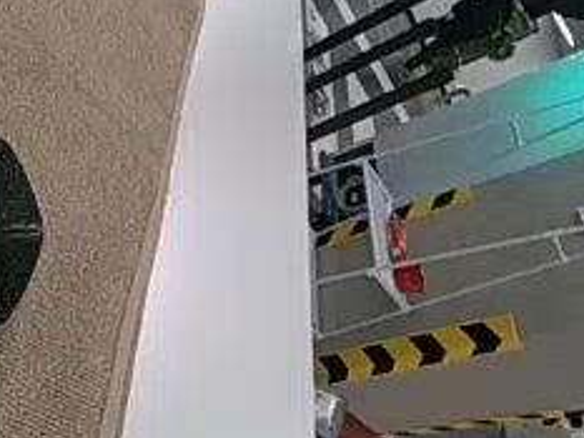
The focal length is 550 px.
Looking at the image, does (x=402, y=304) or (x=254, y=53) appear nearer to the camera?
(x=254, y=53)

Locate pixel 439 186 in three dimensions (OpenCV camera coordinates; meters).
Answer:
(0.628, -0.140, 2.452)

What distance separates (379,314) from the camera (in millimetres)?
2202

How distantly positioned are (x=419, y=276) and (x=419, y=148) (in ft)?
2.694

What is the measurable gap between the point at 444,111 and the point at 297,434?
2.560m

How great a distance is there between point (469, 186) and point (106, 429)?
232.1cm

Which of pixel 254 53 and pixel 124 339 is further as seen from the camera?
pixel 254 53

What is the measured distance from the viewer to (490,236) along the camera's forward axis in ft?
7.230

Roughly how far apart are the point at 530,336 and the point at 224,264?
6.023 feet

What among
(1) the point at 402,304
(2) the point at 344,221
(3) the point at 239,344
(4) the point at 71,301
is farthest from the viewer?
(2) the point at 344,221

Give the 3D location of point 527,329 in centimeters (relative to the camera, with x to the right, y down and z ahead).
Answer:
(78.8, 37.5, 194.2)

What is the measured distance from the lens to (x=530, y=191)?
2233 mm

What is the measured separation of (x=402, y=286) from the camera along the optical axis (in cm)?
202.6

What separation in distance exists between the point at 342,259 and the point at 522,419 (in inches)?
41.39

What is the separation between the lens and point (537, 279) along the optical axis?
1.984 meters

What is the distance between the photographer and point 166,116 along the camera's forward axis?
1.168 ft

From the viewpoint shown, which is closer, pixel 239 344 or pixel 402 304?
pixel 239 344

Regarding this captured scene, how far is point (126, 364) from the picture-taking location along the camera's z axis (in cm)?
24.9

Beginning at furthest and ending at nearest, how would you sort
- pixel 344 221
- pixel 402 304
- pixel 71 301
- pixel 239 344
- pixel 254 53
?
1. pixel 344 221
2. pixel 402 304
3. pixel 254 53
4. pixel 239 344
5. pixel 71 301

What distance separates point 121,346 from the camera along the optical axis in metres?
0.250

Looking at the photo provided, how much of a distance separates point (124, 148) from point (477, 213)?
7.070 ft

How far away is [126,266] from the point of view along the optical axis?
0.272 metres

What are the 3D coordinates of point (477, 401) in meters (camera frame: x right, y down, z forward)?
(0.764, 0.766, 2.366)
